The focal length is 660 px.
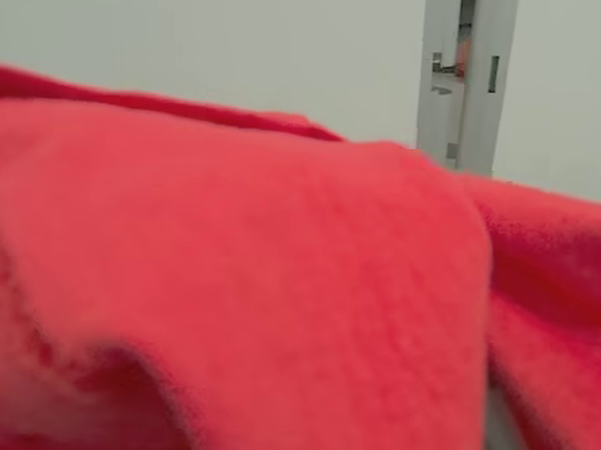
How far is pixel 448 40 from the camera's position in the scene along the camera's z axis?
62.3cm

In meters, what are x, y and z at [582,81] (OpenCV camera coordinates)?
(0.280, -0.144, 0.638)

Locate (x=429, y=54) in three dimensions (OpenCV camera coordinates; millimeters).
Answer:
(122, -162, 627)

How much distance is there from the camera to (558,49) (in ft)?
2.049

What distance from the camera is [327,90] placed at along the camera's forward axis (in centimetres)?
63.6

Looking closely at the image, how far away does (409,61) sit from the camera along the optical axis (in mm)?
628

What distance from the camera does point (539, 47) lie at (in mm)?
625

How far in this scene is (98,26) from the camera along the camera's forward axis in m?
0.603

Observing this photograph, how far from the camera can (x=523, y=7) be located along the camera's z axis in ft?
1.998

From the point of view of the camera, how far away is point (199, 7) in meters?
0.601

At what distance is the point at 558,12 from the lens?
0.611m

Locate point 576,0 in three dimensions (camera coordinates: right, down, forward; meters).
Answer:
(0.258, -0.211, 0.606)
